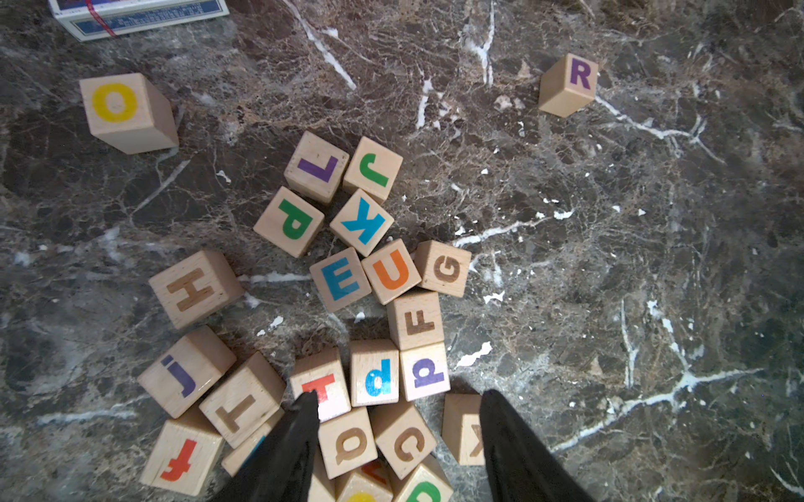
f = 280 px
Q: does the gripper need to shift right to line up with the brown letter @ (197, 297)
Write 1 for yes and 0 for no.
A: 0
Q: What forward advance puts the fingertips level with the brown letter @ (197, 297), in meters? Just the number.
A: 0.061
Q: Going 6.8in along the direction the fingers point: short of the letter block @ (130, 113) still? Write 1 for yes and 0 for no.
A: 0
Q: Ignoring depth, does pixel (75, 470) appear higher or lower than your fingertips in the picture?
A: lower
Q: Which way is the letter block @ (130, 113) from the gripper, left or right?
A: left
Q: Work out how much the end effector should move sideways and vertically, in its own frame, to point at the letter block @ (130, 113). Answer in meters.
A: left: 0.143; up: 0.078
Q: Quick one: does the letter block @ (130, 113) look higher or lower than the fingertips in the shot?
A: higher
